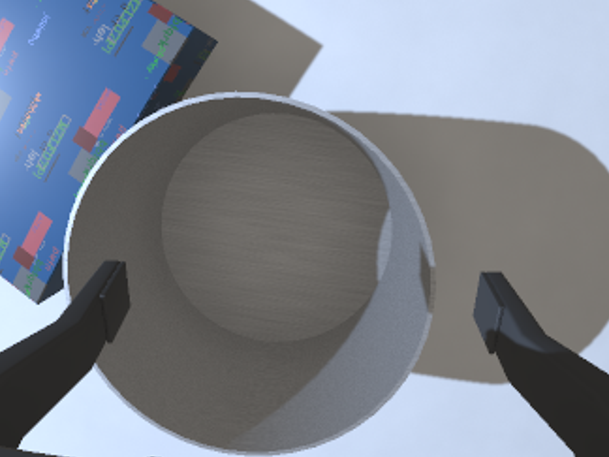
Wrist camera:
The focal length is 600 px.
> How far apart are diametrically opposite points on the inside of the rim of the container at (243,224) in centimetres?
12.6
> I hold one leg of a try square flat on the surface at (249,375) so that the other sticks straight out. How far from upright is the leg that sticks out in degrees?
87
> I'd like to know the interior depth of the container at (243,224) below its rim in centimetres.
10.3
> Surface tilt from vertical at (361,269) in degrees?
90
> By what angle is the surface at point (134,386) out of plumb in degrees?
0
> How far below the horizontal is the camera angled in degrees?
79
